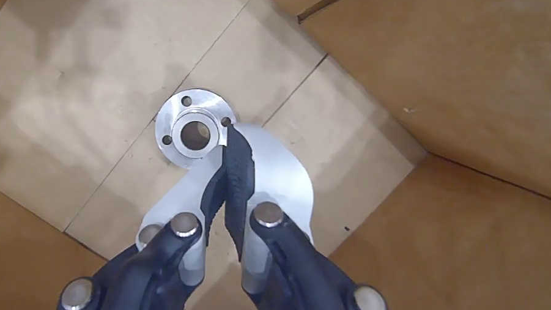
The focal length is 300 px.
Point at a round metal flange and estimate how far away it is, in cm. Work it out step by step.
Pixel: (193, 121)
Edge pixels: (158, 145), (226, 102)
Size in pixels = √((226 − 158)² + (145 − 102)²) = 80 px
Actual size ≈ 5.3 cm
Depth = focal length × actual size / size in pixels = 300 × 5.3 / 80 = 19.9 cm
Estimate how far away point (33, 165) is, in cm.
20.0
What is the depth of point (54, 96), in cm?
18.9
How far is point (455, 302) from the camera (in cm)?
13.8
